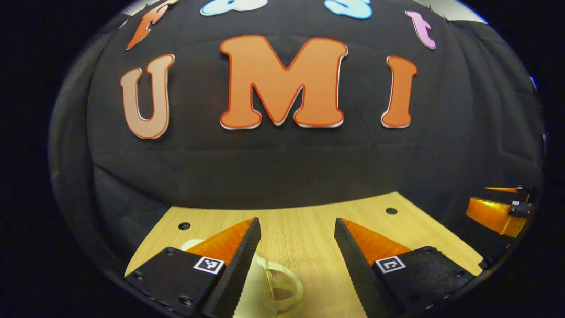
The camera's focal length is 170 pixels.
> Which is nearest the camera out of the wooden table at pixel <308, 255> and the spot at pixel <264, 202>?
the wooden table at pixel <308, 255>
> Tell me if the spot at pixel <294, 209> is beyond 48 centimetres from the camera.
yep
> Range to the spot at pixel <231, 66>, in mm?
377 millimetres
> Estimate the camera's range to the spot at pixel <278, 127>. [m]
0.485 metres
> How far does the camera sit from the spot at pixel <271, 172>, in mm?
573 millimetres
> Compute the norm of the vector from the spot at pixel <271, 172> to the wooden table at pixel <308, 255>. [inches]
13.7 inches
